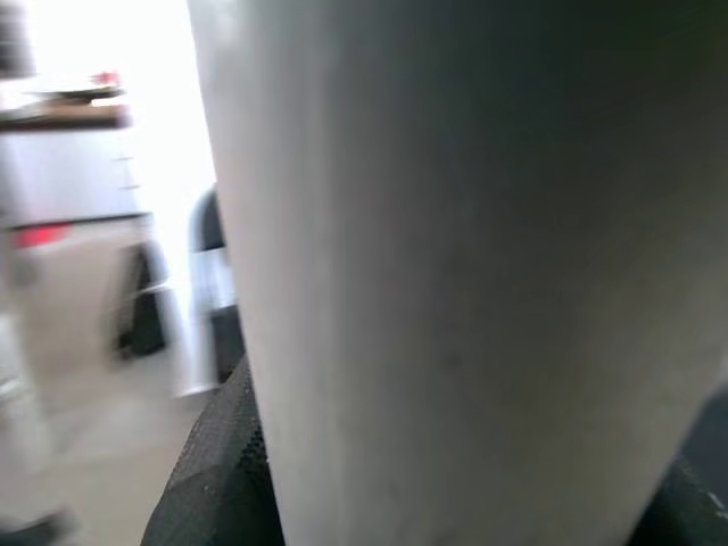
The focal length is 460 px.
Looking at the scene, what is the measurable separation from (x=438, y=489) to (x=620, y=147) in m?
0.043

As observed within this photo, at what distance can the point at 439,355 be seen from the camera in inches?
1.93

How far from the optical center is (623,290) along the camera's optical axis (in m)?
0.045

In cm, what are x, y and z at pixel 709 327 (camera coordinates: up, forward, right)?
(-0.6, 5.0, 3.7)

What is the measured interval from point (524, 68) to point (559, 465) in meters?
0.044

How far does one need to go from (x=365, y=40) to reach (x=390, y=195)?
0.014 meters

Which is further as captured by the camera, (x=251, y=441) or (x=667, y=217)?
(x=251, y=441)

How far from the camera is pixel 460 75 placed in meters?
0.039

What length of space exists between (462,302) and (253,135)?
0.089ft

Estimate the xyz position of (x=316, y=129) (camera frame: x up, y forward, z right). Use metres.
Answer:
(0.013, 0.043, -0.005)

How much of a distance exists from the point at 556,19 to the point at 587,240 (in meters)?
0.019

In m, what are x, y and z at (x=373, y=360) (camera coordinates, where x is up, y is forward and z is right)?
(-0.010, 0.051, 0.001)

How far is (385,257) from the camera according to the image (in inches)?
1.83

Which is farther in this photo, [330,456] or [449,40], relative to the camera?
[330,456]

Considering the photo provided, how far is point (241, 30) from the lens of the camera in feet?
0.137

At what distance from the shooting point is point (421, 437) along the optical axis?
5.3 centimetres

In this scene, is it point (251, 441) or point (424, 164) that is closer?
point (424, 164)

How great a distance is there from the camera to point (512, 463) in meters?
0.054

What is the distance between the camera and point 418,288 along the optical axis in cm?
4.7

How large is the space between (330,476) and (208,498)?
0.054 ft

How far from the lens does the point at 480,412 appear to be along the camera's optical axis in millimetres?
51
